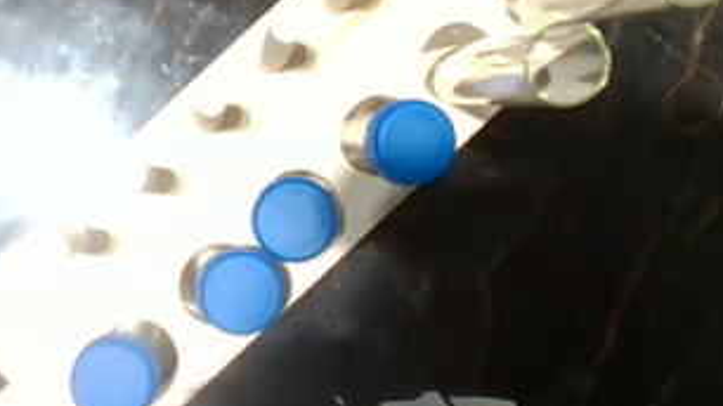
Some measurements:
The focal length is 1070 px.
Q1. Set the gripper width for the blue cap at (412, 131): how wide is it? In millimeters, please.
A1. 21

